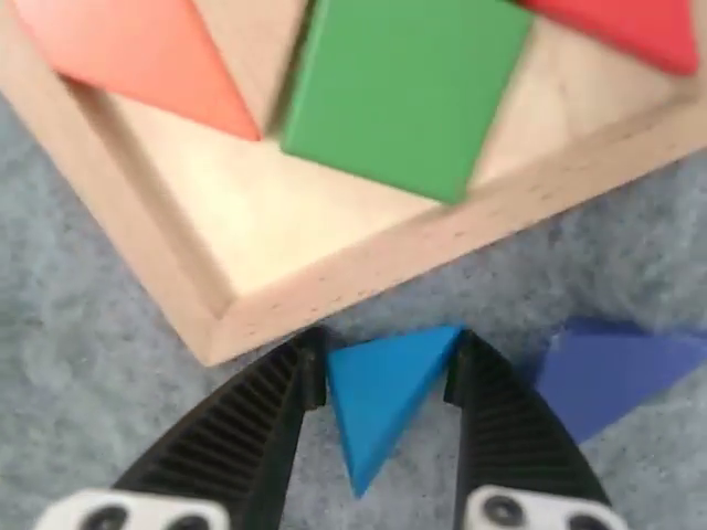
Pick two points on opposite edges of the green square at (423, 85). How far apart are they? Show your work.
Real span ≈ 3.5 cm
Edge pixels: (305, 49), (496, 107)
Apparent span = √((496 − 305)² + (107 − 49)²) = 200 px
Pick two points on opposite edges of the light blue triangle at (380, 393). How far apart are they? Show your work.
Real span ≈ 2.3 cm
Edge pixels: (327, 359), (413, 415)
Apparent span = √((413 − 327)² + (415 − 359)²) = 103 px
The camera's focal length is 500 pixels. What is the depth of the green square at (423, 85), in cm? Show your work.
Distance from the camera = focal length × real span ÷ apparent span = 500 × 3.5 ÷ 200 = 8.8 cm
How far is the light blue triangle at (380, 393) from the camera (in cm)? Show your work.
Distance from the camera = focal length × real span ÷ apparent span = 500 × 2.3 ÷ 103 = 11.2 cm
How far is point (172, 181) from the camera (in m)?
0.10
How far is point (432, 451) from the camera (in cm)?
13.6
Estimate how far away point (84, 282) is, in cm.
10.7
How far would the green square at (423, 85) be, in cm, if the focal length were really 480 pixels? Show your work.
Distance from the camera = focal length × real span ÷ apparent span = 480 × 3.5 ÷ 200 = 8.4 cm
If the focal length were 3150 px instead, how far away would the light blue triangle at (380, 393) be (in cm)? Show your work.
Distance from the camera = focal length × real span ÷ apparent span = 3150 × 2.3 ÷ 103 = 70.3 cm
